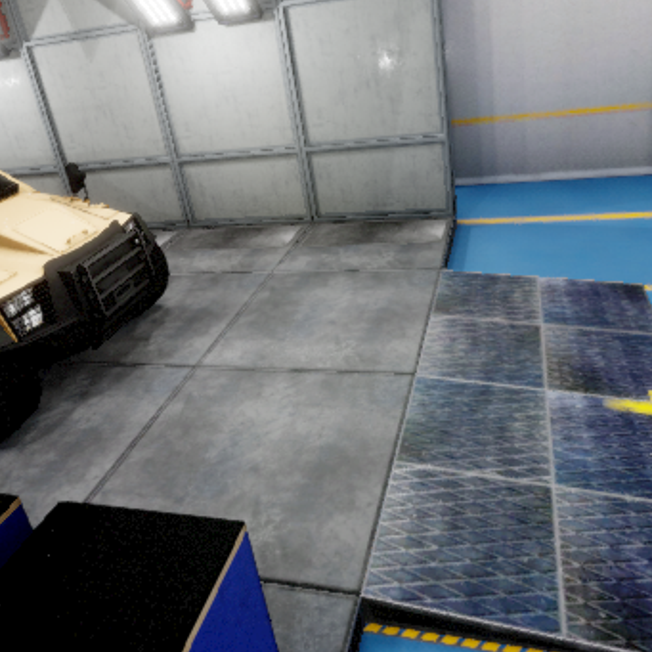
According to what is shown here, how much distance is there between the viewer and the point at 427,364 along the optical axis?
5.17 metres

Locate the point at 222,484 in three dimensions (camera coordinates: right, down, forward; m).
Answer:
(-0.69, 1.03, 4.29)

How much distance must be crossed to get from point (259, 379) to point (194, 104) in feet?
15.7

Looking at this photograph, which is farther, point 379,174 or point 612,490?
point 379,174

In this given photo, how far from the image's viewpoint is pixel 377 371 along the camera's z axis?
16.9 ft

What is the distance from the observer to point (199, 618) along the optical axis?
1993 millimetres

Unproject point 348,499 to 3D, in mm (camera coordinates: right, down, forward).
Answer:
(146, 1051, 3993)

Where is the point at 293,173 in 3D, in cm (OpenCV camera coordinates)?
(-46, -219, 840)

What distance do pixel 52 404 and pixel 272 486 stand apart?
95.6 inches

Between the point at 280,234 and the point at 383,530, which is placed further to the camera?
the point at 280,234

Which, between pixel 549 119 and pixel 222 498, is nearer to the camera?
pixel 222 498

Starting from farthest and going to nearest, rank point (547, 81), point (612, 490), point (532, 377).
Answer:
point (547, 81) > point (532, 377) > point (612, 490)

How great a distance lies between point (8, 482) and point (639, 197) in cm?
801

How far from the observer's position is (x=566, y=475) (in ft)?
13.2

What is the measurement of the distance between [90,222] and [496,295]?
3968mm

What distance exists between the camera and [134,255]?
218 inches

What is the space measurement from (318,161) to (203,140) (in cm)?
172

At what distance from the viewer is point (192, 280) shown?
7443 millimetres

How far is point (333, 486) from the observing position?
13.5ft

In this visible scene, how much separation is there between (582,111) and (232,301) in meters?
5.98

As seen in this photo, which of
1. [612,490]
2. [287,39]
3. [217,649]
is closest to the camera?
[217,649]

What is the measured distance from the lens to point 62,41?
832 cm

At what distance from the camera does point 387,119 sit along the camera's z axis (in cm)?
766
